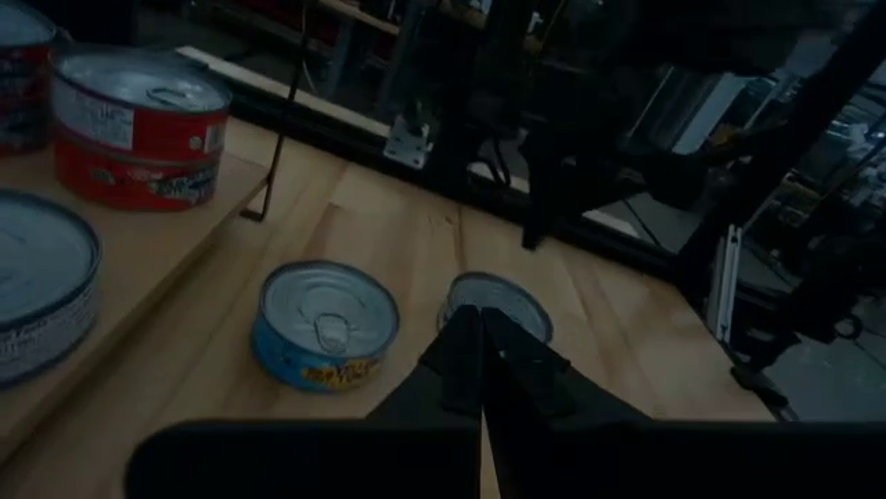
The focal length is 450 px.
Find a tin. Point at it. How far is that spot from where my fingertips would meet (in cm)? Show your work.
Where the fingertips would meet: pixel (487, 332), depth ≈ 11.0 cm
Tin: pixel (327, 320), depth ≈ 26.5 cm
Ahead = object depth − fingertip depth = 26.5 − 11.0 = 15.5 cm
Right of the fingertips ≈ -8.0 cm
Down from the fingertips ≈ 2.0 cm
Straight-line distance = √(ahead² + right² + down²) = √(15.5² + (-8.0)² + 2.0²) = 17.6 cm
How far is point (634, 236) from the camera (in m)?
0.688
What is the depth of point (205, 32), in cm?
322.5
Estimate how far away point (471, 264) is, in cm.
44.8
